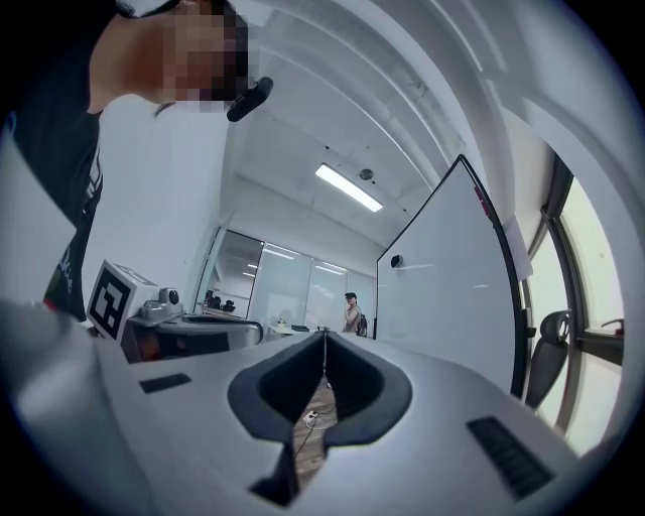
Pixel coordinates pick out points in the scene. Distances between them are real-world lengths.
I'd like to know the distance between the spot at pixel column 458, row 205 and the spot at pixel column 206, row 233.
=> approx. 107.8 in
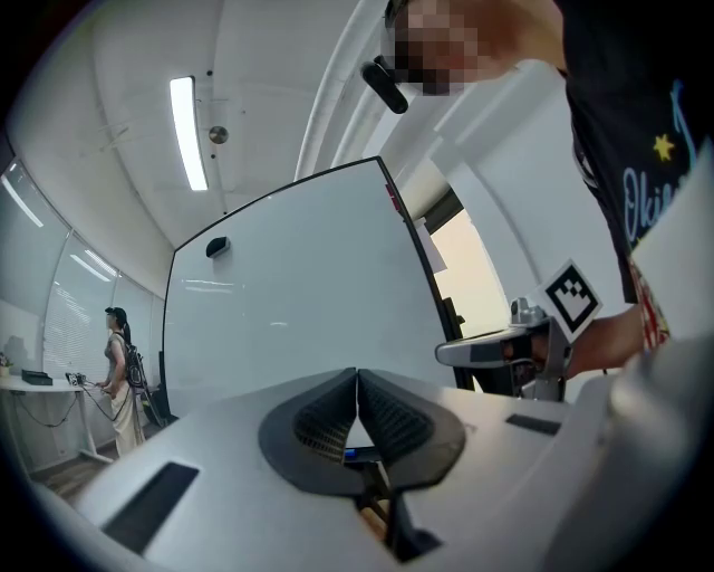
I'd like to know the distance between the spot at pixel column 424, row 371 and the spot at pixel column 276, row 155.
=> approx. 104.6 in
